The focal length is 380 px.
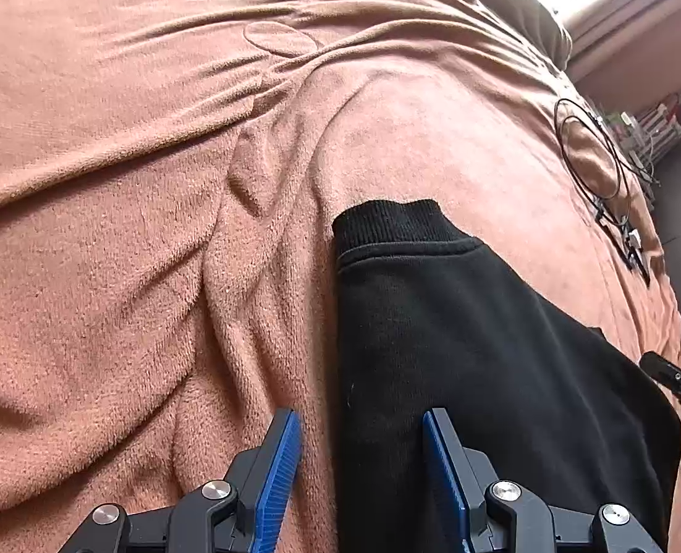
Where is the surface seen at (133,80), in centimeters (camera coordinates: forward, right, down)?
(15.5, -10.5, -10.3)

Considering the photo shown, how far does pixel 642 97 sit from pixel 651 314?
1.345m

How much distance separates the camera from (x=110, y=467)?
3.36 inches

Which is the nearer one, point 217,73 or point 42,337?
point 42,337

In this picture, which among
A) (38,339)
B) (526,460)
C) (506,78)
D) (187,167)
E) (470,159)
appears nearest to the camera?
(38,339)

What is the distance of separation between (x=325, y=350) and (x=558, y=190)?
13.97 inches

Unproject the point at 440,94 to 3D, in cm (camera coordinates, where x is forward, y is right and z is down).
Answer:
(30.0, 8.5, -16.2)

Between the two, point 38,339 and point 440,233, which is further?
point 440,233

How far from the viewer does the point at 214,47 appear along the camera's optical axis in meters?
0.195

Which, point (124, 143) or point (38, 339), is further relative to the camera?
point (124, 143)

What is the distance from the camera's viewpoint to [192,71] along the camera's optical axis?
176 millimetres

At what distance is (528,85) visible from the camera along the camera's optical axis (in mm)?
420

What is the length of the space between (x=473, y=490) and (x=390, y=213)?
4.25 inches

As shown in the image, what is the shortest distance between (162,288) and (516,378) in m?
0.137

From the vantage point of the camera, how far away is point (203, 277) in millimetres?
130

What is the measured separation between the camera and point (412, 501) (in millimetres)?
98

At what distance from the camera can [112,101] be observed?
5.67 inches

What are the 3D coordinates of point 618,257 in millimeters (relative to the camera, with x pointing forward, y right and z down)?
(405, 363, -35)

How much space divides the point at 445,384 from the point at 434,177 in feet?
0.504

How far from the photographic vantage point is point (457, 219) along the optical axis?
227mm

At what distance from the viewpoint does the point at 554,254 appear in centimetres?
28.7

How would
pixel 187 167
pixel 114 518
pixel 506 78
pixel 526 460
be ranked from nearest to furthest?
pixel 114 518 < pixel 526 460 < pixel 187 167 < pixel 506 78

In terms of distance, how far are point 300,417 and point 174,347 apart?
0.154ft
